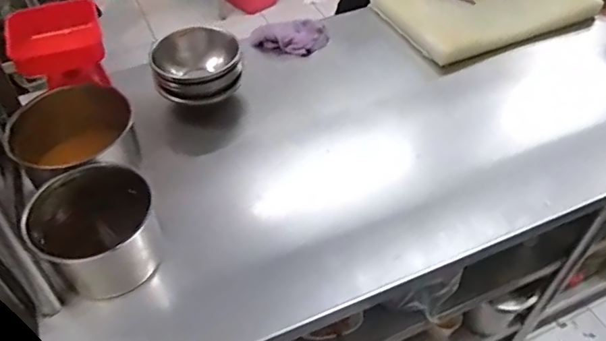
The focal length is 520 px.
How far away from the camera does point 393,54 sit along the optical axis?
3.642 feet

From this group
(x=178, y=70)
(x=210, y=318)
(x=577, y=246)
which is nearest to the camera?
(x=210, y=318)

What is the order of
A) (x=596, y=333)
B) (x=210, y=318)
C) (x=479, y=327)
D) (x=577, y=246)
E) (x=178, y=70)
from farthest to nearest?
(x=596, y=333)
(x=479, y=327)
(x=577, y=246)
(x=178, y=70)
(x=210, y=318)

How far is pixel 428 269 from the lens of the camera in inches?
30.73

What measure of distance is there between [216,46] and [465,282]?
717 millimetres

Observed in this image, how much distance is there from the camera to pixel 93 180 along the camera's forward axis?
791mm

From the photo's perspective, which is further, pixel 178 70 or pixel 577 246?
pixel 577 246

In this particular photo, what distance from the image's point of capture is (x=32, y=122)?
0.891 m

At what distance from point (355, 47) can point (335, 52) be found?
0.146 ft

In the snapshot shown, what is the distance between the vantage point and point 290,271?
789 millimetres

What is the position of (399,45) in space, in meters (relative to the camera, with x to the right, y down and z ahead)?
(0.212, -0.275, 1.145)

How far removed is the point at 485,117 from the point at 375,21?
348 mm

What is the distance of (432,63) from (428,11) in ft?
0.620

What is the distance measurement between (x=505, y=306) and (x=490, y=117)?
1.633ft

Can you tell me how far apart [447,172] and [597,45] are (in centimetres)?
53.7

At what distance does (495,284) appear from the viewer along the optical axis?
1.126 m

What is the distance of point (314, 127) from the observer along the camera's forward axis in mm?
1017

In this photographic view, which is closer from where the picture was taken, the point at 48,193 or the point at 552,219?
the point at 48,193

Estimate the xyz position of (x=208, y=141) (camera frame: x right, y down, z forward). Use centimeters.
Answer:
(-17.7, -5.4, 98.0)

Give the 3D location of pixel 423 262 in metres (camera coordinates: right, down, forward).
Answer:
(0.184, 0.141, 0.795)

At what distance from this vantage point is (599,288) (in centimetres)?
155.9

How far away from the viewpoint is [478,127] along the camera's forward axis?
3.468ft

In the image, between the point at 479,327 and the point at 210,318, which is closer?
the point at 210,318
